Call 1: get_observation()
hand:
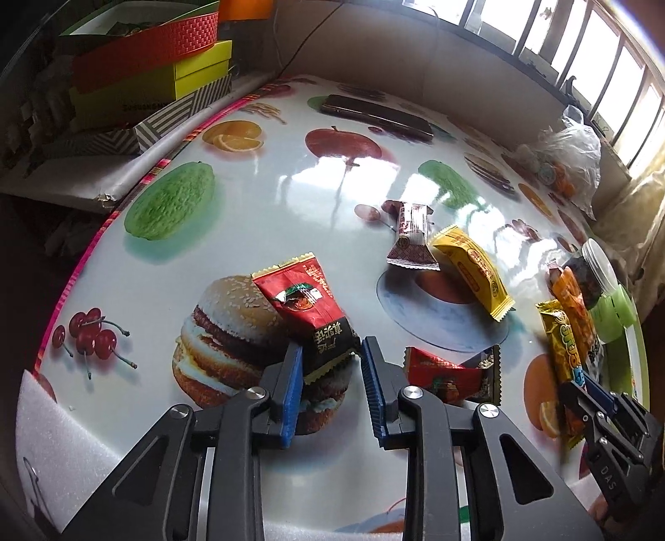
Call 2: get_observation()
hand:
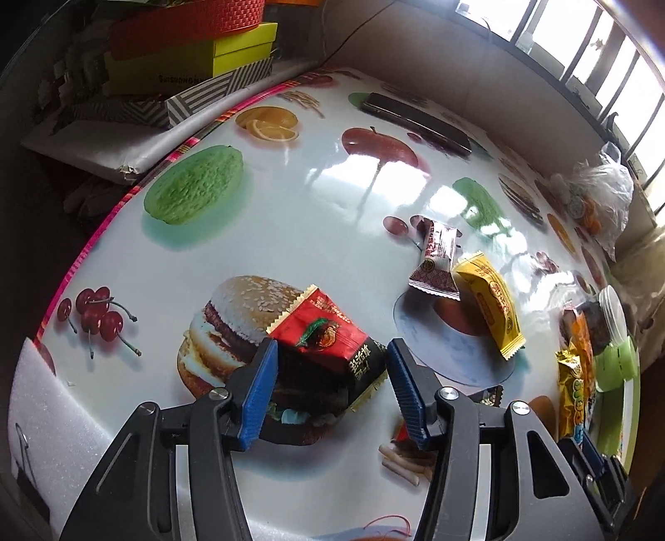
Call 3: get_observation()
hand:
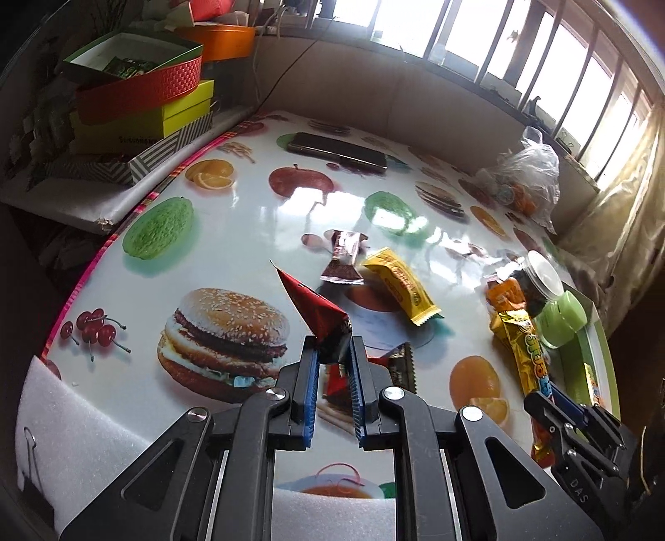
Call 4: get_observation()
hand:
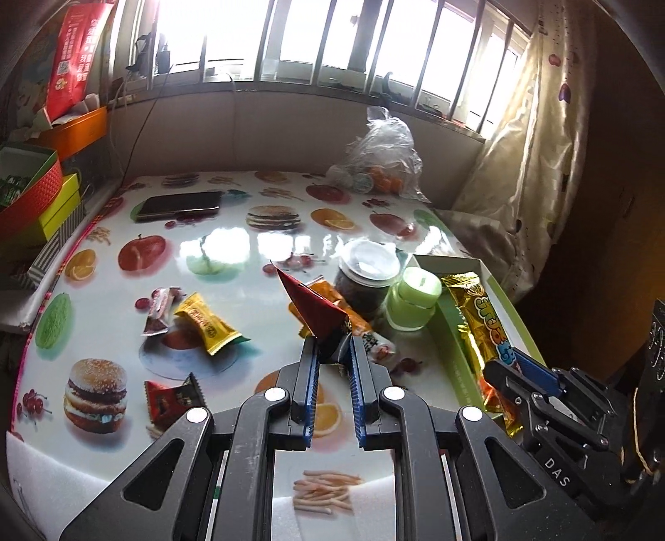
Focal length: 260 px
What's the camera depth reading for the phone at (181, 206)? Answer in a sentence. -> The depth is 0.39 metres.
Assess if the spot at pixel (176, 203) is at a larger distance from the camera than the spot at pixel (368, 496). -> Yes.
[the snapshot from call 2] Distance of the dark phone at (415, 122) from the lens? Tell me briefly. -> 0.28 metres or so.
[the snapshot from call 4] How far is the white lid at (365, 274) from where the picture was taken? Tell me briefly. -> Looks like 0.27 metres.
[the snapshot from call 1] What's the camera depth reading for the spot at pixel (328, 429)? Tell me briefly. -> Approximately 0.11 metres.
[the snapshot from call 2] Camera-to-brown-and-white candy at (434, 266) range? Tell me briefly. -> Roughly 0.15 metres from the viewpoint.
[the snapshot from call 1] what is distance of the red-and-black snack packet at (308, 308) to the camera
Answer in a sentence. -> That's 0.11 metres.
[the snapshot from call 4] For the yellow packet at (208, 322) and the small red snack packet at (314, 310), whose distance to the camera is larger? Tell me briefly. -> Probably the yellow packet.
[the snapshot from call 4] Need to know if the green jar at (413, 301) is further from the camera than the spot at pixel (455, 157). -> No.
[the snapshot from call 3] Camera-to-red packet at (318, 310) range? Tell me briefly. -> Close to 0.11 metres.
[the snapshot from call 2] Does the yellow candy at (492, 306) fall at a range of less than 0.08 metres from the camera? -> No.
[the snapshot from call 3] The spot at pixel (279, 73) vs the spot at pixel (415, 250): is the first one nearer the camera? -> No.
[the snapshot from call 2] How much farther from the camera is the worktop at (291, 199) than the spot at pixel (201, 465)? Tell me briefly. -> Close to 0.13 metres.
